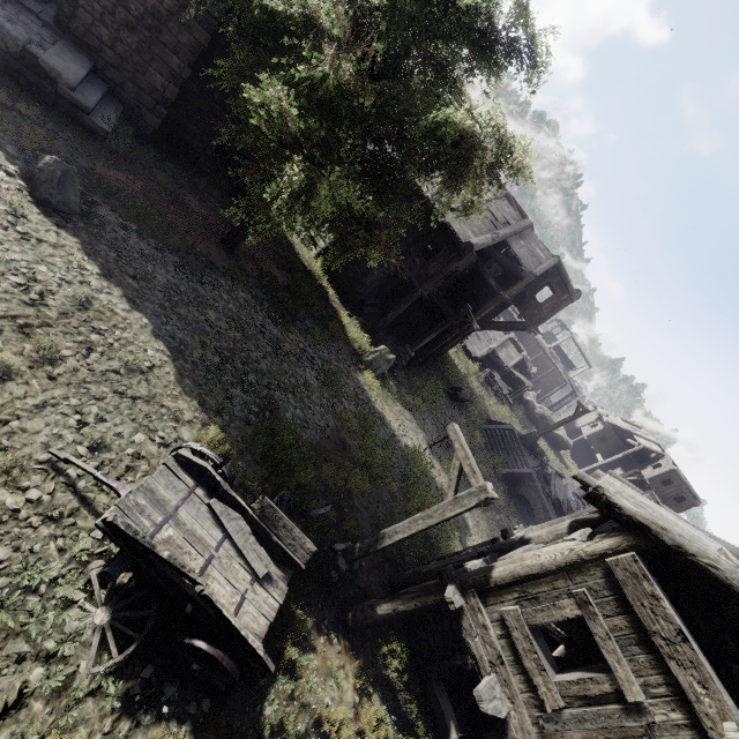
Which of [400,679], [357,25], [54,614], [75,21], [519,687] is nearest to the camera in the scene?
[54,614]

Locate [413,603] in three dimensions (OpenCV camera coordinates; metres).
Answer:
(0.86, 4.50, 7.11)

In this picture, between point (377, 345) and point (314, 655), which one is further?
point (377, 345)

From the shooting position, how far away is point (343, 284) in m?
19.6

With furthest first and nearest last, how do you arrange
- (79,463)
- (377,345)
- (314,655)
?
(377,345)
(314,655)
(79,463)

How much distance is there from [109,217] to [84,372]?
5.28m

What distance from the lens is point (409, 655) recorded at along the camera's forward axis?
8.33m

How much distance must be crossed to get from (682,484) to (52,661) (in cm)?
5124

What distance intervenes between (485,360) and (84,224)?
34.7 m

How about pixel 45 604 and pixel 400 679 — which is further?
pixel 400 679

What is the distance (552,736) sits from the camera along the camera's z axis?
18.2 feet

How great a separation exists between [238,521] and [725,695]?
696 centimetres

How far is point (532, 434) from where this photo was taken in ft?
84.3

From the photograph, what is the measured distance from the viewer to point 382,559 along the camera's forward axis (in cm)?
1024

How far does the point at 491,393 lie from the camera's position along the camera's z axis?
3406cm

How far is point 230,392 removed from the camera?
9156 mm

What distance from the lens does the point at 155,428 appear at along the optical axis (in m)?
6.97

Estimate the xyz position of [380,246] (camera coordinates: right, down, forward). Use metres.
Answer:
(0.26, -2.95, 8.85)

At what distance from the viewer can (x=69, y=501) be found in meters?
5.26

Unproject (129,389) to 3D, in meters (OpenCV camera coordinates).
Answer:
(-4.59, 0.39, 7.09)

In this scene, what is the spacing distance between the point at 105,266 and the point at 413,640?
457 inches

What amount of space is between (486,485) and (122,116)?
15118 mm

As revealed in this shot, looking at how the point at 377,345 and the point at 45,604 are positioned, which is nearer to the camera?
the point at 45,604
